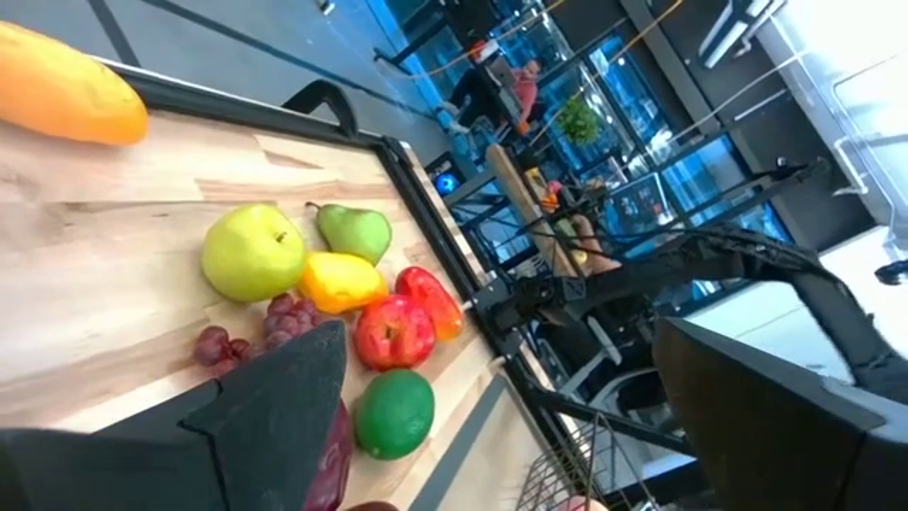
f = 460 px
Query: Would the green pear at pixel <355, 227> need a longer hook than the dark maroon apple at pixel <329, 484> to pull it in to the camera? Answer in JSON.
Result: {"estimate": "yes"}
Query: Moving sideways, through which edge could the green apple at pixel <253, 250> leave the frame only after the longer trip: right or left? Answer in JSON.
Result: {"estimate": "right"}
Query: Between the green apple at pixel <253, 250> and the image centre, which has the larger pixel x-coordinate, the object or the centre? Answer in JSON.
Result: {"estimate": "the centre"}
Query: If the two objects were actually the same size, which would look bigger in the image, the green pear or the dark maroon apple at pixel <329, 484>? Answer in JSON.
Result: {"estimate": "the dark maroon apple"}
